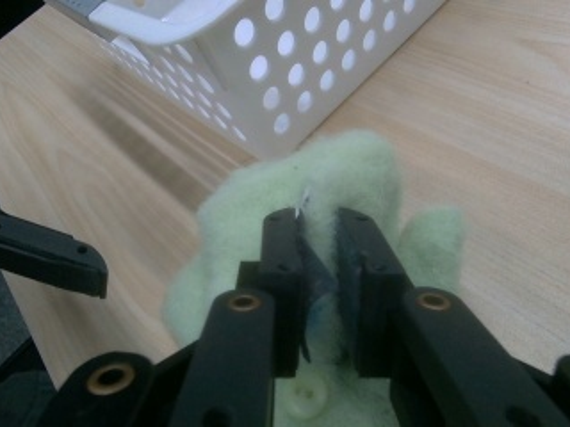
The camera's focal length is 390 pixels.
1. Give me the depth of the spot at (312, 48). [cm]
Depth: 15.9 cm.
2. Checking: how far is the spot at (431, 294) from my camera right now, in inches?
Around 2.8 in.
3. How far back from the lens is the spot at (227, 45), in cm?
It's about 12.9 cm away.
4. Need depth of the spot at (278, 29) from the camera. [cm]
It's roughly 14.0 cm from the lens.
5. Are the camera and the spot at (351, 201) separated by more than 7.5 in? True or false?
false
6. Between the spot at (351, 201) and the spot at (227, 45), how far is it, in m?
I'd say 0.071 m.
